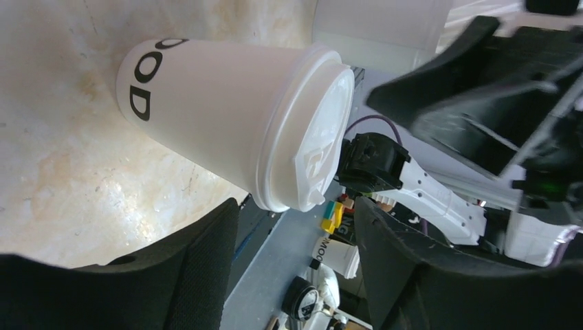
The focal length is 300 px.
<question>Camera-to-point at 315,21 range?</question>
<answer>38.0 centimeters</answer>
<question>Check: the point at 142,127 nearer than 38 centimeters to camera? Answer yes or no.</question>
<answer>yes</answer>
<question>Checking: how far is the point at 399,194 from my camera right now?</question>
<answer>44.1 centimeters</answer>
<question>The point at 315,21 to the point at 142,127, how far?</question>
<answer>28.6 centimeters</answer>
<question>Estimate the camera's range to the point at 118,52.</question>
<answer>16.5 centimeters</answer>
